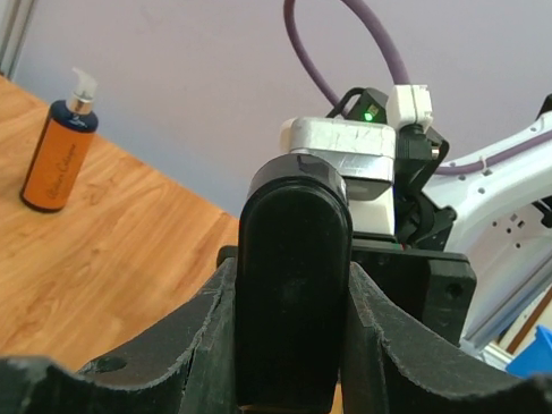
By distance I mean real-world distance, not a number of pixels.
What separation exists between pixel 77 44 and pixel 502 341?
3.237ft

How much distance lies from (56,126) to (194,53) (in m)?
0.333

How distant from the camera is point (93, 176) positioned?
2.440ft

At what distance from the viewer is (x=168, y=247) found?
0.701m

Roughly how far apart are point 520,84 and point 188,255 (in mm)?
580

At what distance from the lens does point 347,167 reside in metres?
0.201

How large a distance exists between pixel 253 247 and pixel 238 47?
2.465 ft

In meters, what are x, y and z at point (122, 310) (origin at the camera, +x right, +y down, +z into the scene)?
(-0.174, 0.118, 0.566)

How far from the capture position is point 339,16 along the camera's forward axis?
77.0 cm

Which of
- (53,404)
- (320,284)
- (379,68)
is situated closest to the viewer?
(53,404)

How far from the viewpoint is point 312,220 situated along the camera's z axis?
0.378 ft

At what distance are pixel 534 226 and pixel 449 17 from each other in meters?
0.394

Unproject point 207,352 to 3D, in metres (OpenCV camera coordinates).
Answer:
(-0.011, 0.024, 0.080)

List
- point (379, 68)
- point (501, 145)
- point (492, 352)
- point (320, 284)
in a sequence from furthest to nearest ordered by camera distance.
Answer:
point (492, 352), point (379, 68), point (501, 145), point (320, 284)

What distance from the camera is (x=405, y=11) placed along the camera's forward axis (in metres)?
0.748

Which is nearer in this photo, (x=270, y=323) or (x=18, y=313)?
(x=270, y=323)

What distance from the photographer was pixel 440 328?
22.3cm

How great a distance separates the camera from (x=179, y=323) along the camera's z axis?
0.093 meters

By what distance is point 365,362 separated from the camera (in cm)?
7.5

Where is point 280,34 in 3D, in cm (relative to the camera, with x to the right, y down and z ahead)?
(0.8, -27.9, 79.6)

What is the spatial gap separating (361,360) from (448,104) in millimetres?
788

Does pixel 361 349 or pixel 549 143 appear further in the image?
pixel 549 143
